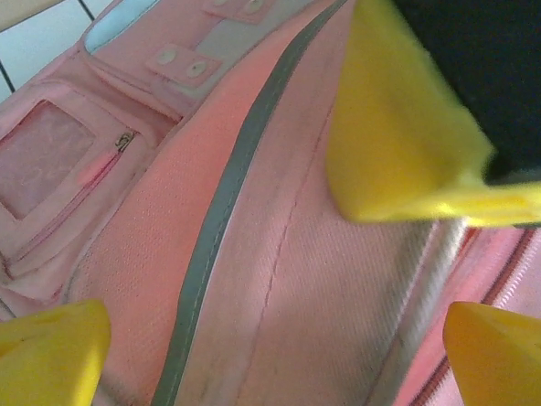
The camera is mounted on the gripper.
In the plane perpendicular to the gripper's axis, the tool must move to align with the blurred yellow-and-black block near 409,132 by 0.018 m right and 0.057 m up.
